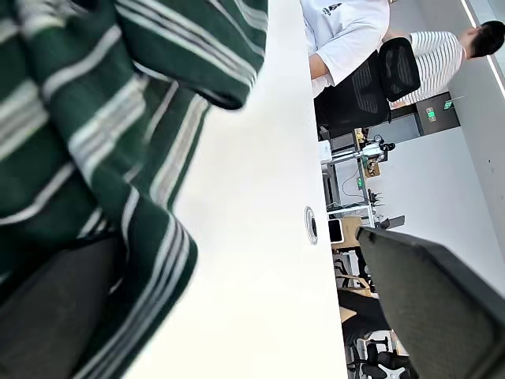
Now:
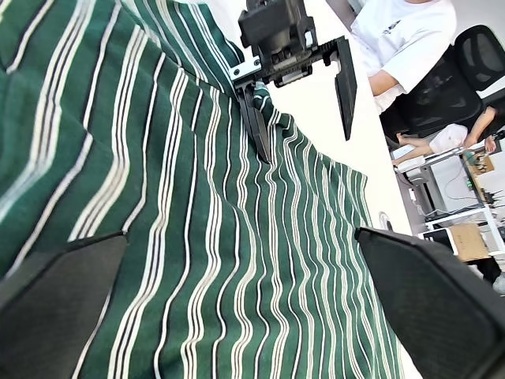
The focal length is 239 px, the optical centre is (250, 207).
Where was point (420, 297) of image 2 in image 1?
on the gripper
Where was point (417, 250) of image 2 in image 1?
on the gripper
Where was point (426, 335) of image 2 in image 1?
on the gripper
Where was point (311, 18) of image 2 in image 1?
out of view
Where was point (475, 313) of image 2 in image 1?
on the gripper
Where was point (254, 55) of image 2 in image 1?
out of view
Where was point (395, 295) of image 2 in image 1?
on the gripper
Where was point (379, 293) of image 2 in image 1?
on the gripper
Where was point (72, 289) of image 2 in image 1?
on the gripper
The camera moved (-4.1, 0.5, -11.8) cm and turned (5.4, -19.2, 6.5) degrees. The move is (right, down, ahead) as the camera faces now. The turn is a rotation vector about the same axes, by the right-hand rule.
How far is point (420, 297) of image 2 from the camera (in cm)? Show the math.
In image 1: it moves with the camera, so can't triangulate
Estimated depth ≈ 6.4 cm
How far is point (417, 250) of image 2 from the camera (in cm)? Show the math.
In image 1: it moves with the camera, so can't triangulate
Estimated depth ≈ 6.6 cm
